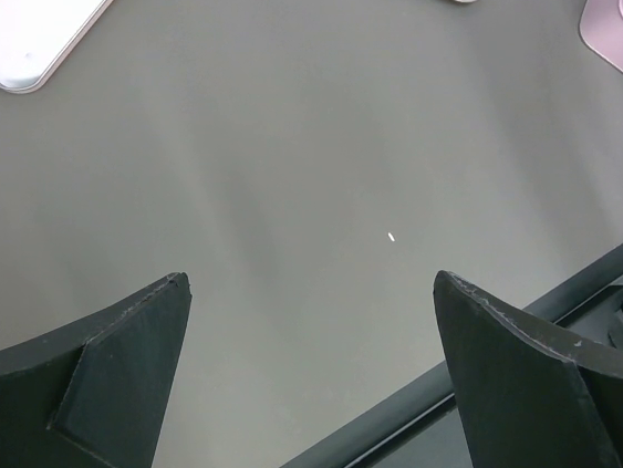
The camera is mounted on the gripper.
How far does the camera sit from point 428,288? Report lengths in centimetres. Use a full sentence. The distance from the camera to point 428,288 comes out to 38.1 cm.
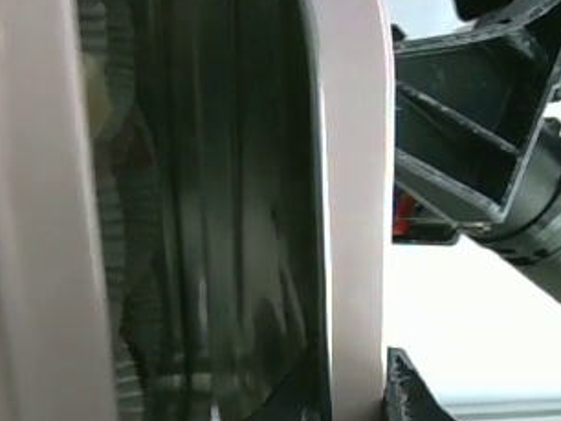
How far does the camera sit from point 365,383? Report lengths in centimetres. Use a full sentence. The distance from the camera to point 365,383 comes out to 11.0 cm.
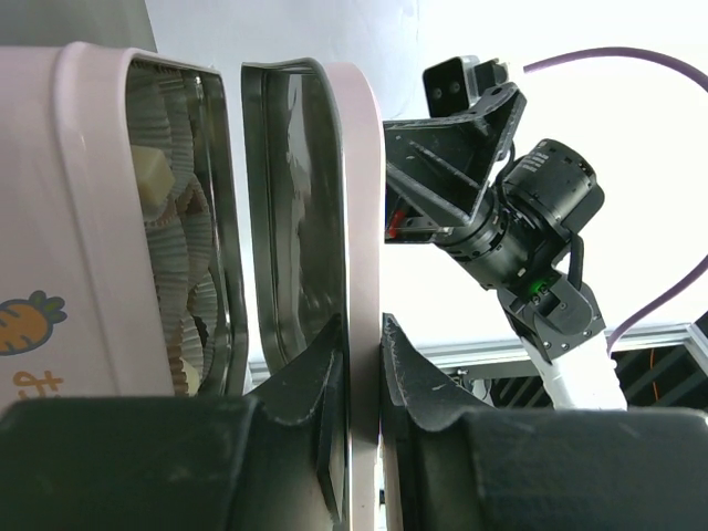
How far does the camera sit from point 61,332? Report lengths in centimetres. Use a full sentence. The distance from the camera to point 61,332 comes out to 10.0 cm.
